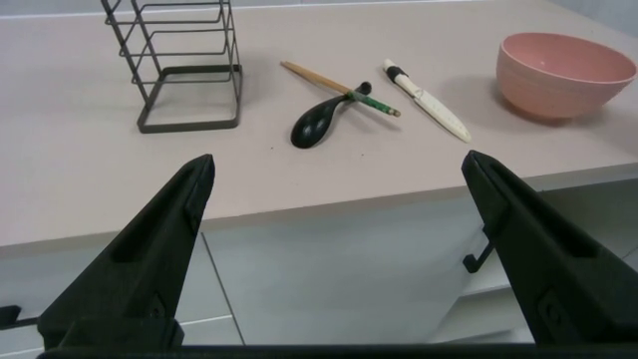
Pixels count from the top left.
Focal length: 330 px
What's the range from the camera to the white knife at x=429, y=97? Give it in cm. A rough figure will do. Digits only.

44

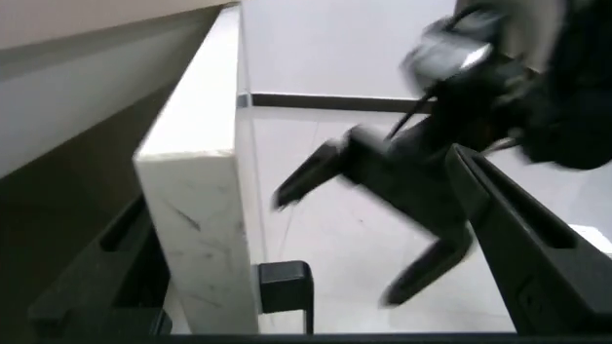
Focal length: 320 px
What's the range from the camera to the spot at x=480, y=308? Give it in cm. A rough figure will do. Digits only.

86

